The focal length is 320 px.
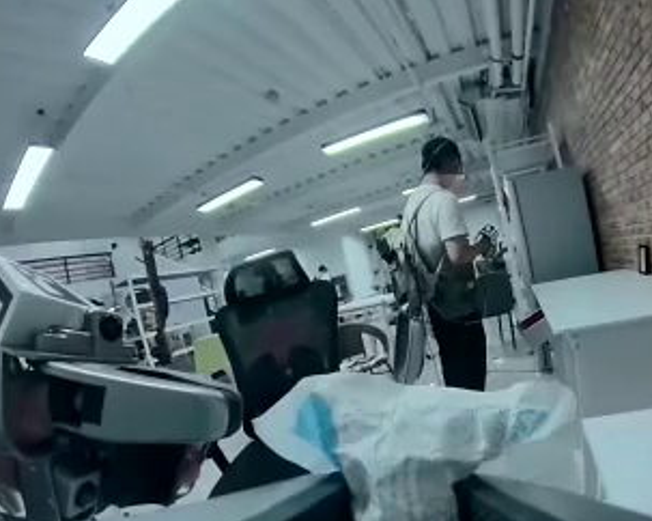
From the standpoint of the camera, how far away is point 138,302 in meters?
4.46

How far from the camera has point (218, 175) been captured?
4.15 m

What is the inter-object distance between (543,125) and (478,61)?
3.614 ft

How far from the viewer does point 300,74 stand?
9.587 ft

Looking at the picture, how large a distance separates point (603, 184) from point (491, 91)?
72.48 inches

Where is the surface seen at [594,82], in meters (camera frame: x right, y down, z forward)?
(1.447, -1.094, 1.368)

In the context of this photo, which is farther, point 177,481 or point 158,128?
point 158,128

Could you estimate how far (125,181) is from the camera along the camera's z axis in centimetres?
392.5

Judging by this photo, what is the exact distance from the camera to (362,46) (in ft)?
8.73

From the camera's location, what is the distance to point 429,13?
2292 millimetres

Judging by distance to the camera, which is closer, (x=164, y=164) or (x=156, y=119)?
(x=156, y=119)

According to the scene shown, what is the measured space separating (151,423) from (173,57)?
2934 mm

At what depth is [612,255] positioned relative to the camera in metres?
1.67

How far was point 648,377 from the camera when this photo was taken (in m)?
0.61

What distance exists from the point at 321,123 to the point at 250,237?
2.12 metres

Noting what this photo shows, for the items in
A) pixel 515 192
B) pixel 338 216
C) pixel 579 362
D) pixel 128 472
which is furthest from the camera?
pixel 338 216

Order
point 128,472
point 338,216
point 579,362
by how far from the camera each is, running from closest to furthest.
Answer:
point 128,472, point 579,362, point 338,216

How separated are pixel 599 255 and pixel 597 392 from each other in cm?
179.1

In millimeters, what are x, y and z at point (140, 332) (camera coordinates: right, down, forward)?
(-2536, 897, 4215)

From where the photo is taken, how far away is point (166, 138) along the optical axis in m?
3.37

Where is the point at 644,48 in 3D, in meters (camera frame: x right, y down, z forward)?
(1.135, -0.890, 0.778)

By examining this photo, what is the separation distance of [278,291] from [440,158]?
1.02 m

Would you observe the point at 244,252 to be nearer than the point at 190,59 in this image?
No
